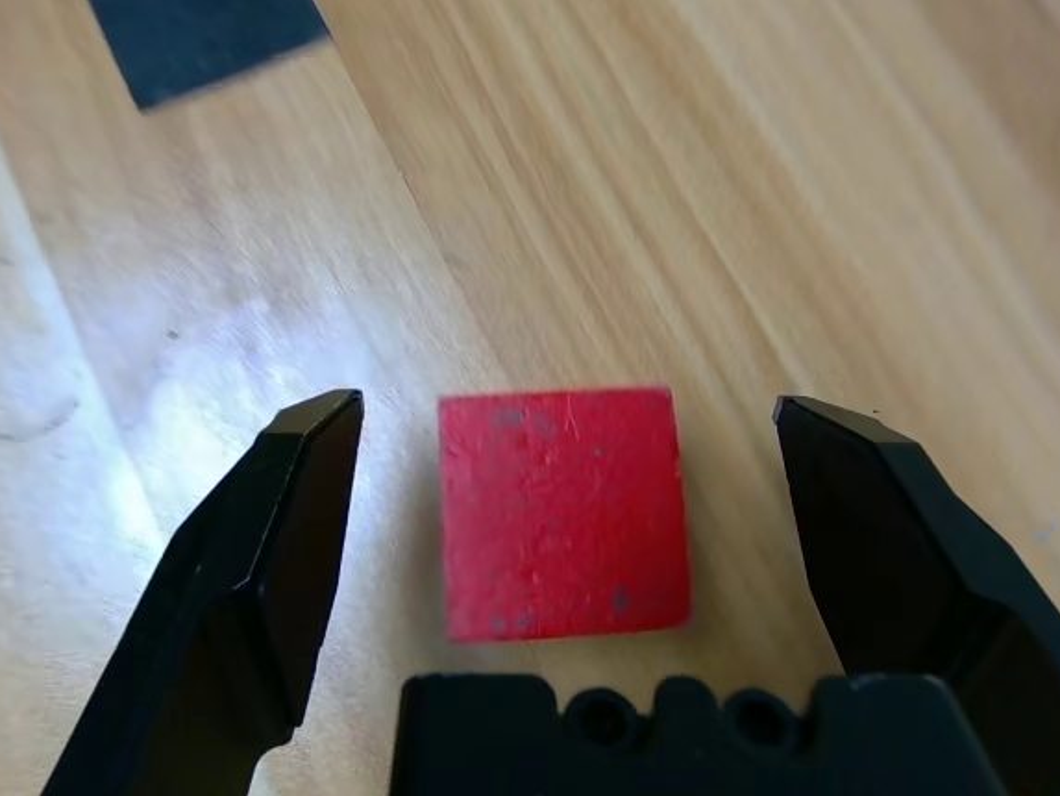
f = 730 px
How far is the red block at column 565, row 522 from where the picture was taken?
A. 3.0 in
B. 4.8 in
B
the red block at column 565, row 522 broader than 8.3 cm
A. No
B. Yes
A
